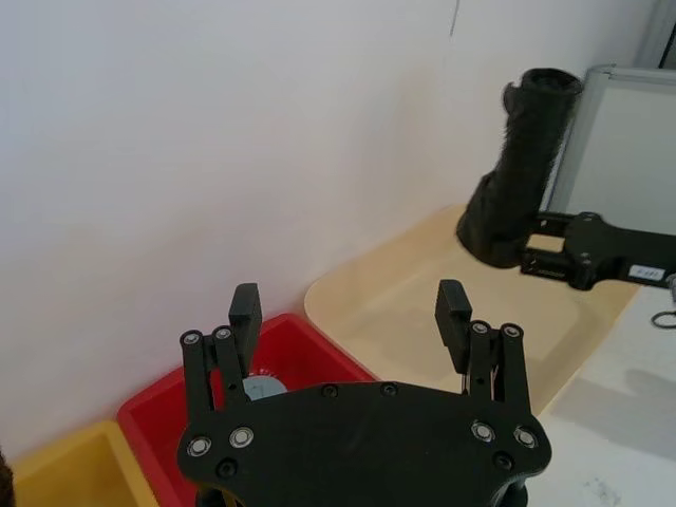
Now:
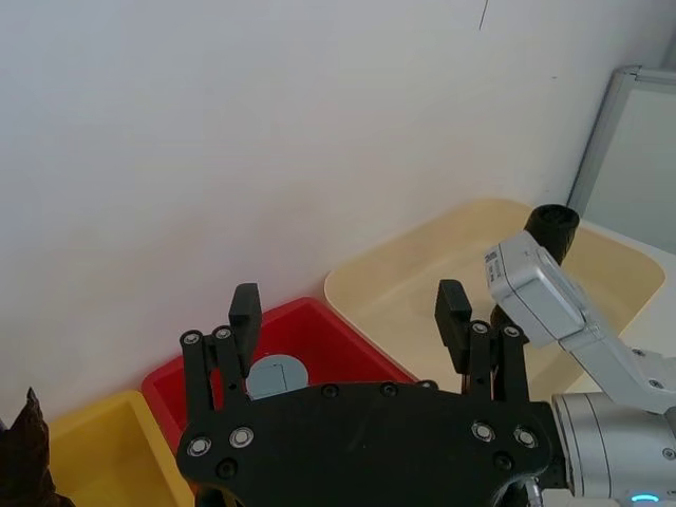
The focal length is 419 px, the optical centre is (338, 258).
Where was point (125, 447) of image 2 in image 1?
[102, 480]
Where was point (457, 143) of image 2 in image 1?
[434, 149]
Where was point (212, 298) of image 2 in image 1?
[188, 321]
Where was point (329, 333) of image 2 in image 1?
[310, 350]
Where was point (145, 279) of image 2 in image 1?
[115, 306]
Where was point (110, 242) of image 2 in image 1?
[75, 271]
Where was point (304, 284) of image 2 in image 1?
[284, 300]
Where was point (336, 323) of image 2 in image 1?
[317, 340]
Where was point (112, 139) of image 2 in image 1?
[71, 167]
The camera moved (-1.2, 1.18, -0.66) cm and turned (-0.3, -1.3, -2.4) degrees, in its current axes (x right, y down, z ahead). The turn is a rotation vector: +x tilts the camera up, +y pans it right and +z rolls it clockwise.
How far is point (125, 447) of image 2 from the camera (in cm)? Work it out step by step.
Match in image 1: (102, 480)
Lens distortion: small
Corrected for the turn = (102, 480) rotated by (0.3, 1.3, 2.4) degrees = (106, 465)
Parallax in x = 106 - 125 = -19 px
Pixels from centre = 106 - 338 = -232 px
Depth = (focal length · move right - pixels from centre · move ahead) / parallax = (419 · (-1.2) - (-232) · (-0.66)) / (-19) = (-502.8 - 153.12) / (-19) = -655.92 / (-19) = 34.5 cm
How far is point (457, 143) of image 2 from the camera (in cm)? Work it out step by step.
Match in image 1: (434, 149)
Lens distortion: small
Corrected for the turn = (434, 149) rotated by (0.3, 1.3, 2.4) degrees = (449, 150)
Parallax in x = 449 - 457 = -8 px, too small to triangulate
Depth by eye ≈ 51.9 cm
